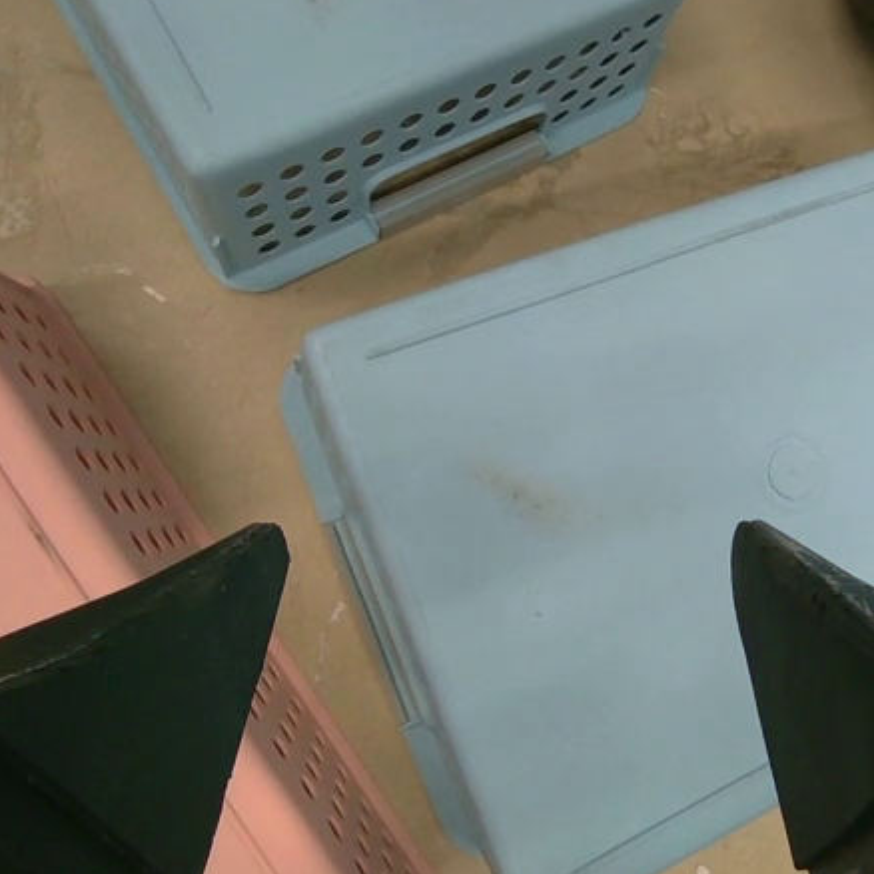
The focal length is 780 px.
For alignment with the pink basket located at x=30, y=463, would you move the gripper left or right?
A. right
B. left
B
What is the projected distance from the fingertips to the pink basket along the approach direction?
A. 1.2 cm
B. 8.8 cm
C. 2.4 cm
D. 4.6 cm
D
